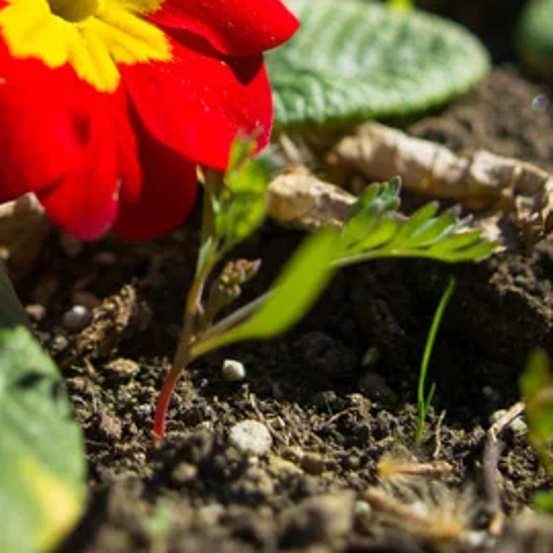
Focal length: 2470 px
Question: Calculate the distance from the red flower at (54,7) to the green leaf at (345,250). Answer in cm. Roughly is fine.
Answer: 4

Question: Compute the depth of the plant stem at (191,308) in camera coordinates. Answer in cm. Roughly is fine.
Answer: 22

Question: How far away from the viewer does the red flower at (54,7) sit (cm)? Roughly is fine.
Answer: 23

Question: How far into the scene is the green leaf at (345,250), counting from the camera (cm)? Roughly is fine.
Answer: 22

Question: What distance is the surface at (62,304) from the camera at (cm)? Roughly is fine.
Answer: 25

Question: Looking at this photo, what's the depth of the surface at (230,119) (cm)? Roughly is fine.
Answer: 23

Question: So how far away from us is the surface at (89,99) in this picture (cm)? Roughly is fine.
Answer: 22

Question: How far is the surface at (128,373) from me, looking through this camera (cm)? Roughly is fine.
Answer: 24

